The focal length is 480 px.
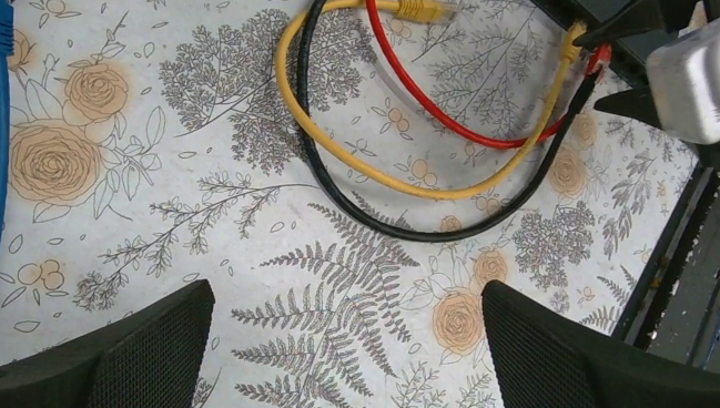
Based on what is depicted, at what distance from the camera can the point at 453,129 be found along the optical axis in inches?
12.12

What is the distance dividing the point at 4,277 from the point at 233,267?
0.323 feet

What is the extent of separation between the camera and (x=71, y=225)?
21.7cm

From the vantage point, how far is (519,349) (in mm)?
115

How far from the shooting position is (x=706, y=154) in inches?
7.76

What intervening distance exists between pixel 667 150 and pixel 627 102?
129 mm

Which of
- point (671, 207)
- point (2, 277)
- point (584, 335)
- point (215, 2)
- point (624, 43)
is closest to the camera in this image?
point (584, 335)

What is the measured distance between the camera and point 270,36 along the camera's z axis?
275 millimetres

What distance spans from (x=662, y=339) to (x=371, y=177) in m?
0.28

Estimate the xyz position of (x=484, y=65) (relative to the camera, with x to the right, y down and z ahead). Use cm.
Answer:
(8.7, -9.7, 33.9)

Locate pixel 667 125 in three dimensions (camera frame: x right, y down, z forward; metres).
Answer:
(0.131, -0.033, 0.204)

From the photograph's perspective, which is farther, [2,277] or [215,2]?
[215,2]

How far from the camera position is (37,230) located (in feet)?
0.69

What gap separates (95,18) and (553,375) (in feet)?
0.83

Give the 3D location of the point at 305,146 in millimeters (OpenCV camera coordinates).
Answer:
(-31, -32, 269)

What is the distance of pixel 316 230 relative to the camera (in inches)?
10.51

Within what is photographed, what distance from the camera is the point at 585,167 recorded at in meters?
0.37

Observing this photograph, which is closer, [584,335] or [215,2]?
[584,335]

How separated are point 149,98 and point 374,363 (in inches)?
7.33

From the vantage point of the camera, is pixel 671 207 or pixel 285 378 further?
pixel 671 207

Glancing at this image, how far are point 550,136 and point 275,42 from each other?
211 mm

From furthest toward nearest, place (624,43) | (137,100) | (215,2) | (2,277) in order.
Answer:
(624,43) → (215,2) → (137,100) → (2,277)

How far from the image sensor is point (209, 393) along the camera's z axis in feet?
0.75
